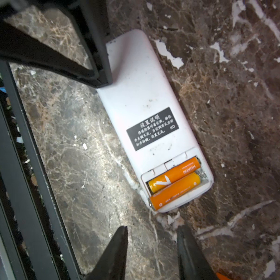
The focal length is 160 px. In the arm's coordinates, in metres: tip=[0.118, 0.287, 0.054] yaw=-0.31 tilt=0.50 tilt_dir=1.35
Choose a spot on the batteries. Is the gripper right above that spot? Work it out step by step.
Batteries: at (173, 174)
Spot straight below the gripper: (151, 208)
Error right in the picture ≈ 0.017 m
Error up in the picture ≈ 0.031 m
Picture right, in the arm's axes = (cos(yaw), sin(yaw)) = (cos(-0.31), sin(-0.31)) = (0.952, -0.305)
Picture up, in the arm's axes = (-sin(yaw), cos(yaw)) = (0.305, 0.952)
Move = error right × picture right + error up × picture up = 0.017 × (0.952, -0.305) + 0.031 × (0.305, 0.952) = (0.026, 0.024) m
Goal = tip + move = (0.118, 0.287) + (0.026, 0.024) = (0.144, 0.311) m
Length of the move = √(0.026² + 0.024²) = 0.035 m
Lined up (within 0.02 m)? 0.035 ≥ 0.02, so no
